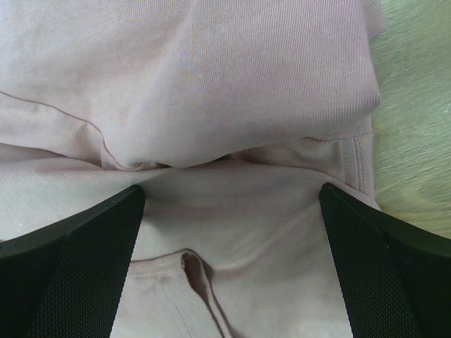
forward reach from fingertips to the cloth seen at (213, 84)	0.016 m
